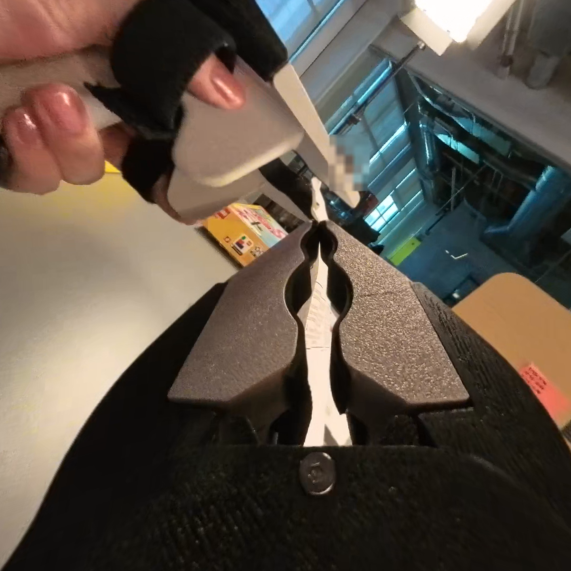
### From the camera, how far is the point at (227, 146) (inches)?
4.5 in

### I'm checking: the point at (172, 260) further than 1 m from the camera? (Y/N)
N

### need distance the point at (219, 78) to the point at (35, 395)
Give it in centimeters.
23.0 cm

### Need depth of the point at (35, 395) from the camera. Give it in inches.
9.1 in

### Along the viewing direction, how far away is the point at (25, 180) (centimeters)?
13.0 cm

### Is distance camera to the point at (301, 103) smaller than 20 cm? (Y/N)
Y

